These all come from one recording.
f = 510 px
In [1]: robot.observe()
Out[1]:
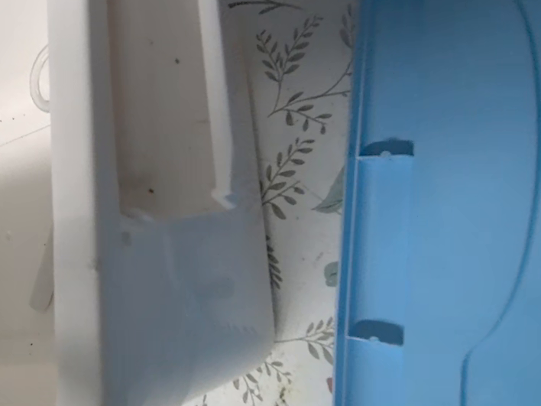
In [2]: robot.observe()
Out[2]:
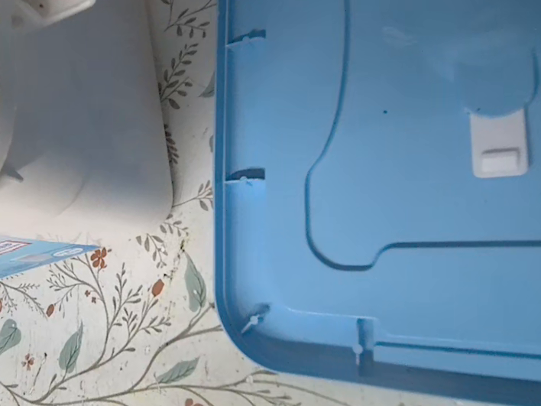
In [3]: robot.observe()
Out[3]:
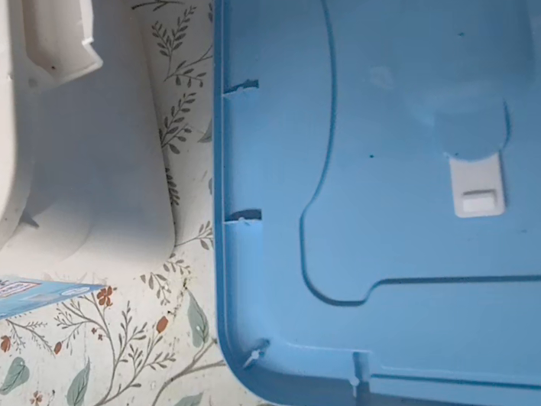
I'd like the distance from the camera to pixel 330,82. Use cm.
30.7
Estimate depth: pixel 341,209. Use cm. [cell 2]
27.2
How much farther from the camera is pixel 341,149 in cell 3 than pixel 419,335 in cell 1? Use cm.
5.7
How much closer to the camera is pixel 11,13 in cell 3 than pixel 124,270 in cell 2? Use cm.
13.7
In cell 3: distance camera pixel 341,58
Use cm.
30.9
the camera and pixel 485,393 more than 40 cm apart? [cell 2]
No
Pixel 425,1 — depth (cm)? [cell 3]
30.0
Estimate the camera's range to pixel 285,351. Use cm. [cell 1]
26.3
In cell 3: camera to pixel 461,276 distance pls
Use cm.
26.9
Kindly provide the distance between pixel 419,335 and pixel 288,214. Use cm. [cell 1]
7.6
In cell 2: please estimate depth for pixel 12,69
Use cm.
14.4
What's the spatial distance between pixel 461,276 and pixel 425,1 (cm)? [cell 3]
13.1
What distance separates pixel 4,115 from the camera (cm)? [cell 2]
13.8
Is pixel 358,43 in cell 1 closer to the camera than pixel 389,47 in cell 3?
Yes
